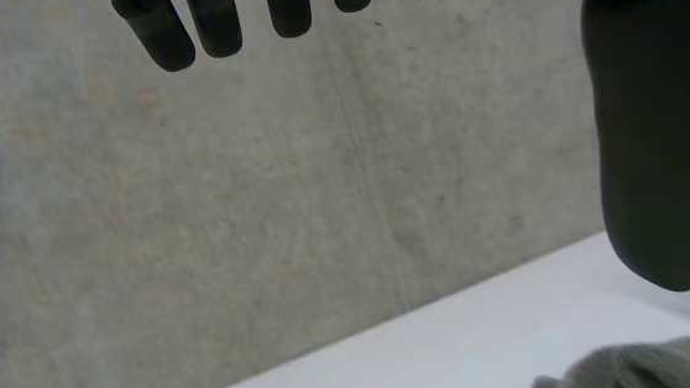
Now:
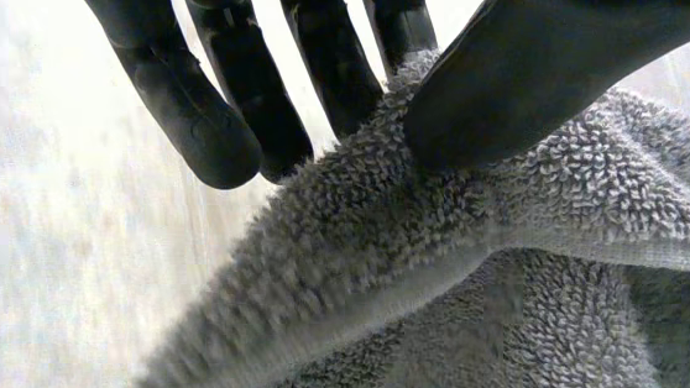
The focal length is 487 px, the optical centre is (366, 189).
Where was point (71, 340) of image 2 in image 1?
[242, 162]
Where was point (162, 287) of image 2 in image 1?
[308, 114]
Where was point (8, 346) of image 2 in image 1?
[196, 168]
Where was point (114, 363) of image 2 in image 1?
[279, 181]
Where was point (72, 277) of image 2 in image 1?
[233, 109]
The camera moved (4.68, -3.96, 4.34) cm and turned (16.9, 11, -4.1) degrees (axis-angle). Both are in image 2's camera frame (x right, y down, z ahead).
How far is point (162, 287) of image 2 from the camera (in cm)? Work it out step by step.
Same point in image 1: (308, 114)
Lens distortion: small
With the camera's turn undone = (308, 114) rotated by (-16.9, -11, 4.1) degrees = (210, 251)
Disparity in x = 210 − 162 = 48 px
Pixels from centre = 210 − 366 = -156 px
Depth = (focal length × move right − pixels from centre × move ahead) ÷ disparity = (487 × 4.68 − (-156) × 4.34) ÷ 48 = (2279.16 − (-677.04)) ÷ 48 = 2956.2 ÷ 48 = 61.6 cm
